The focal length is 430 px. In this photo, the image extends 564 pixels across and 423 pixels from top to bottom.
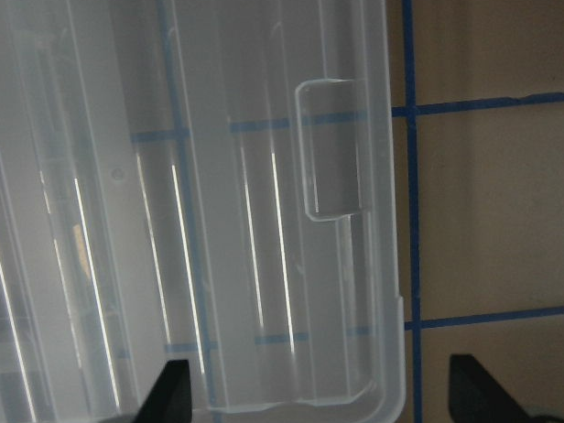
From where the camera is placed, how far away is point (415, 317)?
1.572ft

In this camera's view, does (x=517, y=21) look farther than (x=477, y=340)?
No

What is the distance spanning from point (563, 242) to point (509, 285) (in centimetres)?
7.4

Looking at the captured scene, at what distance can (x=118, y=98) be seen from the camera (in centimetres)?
43.0

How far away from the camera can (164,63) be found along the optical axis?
424mm

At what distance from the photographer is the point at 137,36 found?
41.9 cm

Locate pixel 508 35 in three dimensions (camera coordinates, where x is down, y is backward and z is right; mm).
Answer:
(-175, -419, 225)

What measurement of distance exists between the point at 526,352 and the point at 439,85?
1.058 feet

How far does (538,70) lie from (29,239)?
0.551m

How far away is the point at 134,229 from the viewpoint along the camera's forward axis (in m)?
0.458

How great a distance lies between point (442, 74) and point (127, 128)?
0.323 m

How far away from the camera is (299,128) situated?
0.437 metres

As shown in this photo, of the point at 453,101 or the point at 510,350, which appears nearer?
the point at 453,101

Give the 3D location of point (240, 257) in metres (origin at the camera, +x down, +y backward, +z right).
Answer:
(0.051, -0.465, -0.045)

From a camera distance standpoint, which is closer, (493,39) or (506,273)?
(493,39)

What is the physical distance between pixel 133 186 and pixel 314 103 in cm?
20.7

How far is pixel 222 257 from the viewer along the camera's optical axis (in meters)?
0.465

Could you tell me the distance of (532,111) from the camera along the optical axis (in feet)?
1.423

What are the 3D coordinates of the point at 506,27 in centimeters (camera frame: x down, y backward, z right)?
(-18.2, -41.8, 22.2)

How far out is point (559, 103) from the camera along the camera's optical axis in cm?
43.2
